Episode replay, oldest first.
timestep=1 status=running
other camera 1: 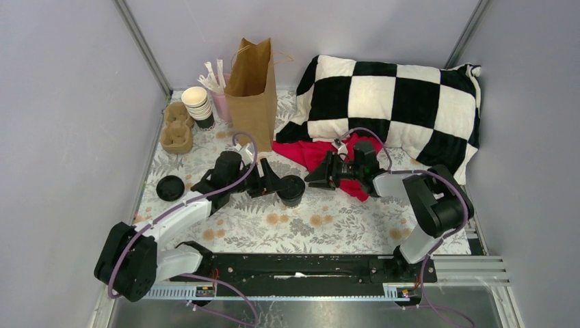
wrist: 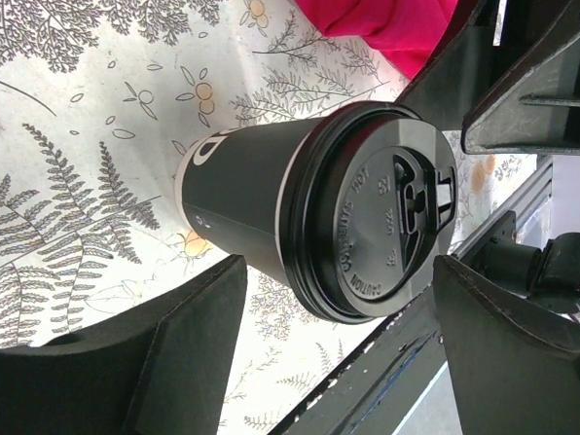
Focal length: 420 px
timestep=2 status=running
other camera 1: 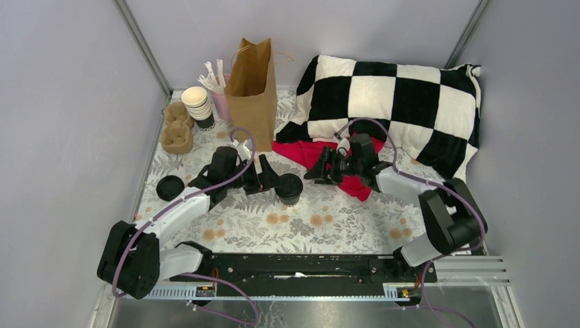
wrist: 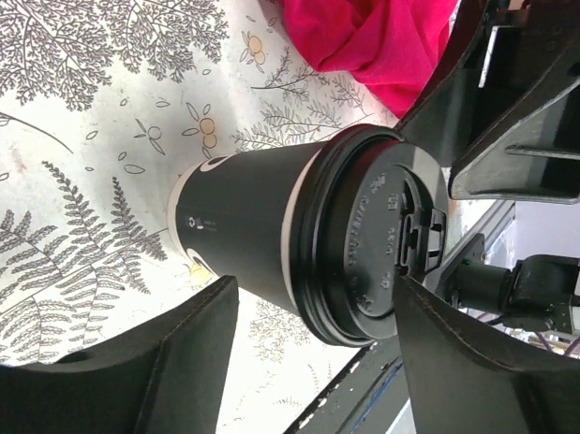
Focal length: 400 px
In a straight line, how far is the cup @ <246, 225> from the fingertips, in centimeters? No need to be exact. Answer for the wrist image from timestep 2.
3 cm
